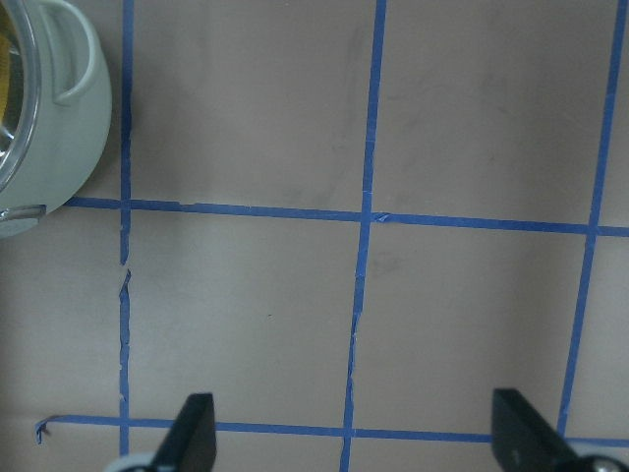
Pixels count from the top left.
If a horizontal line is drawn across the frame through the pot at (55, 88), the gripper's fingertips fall below it.
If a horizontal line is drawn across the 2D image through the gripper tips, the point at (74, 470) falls below it.
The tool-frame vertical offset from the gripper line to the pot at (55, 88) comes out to 14.7 centimeters up.
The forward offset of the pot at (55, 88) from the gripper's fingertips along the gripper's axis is 17.9 centimeters.
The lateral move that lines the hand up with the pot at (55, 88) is 20.0 centimeters left.
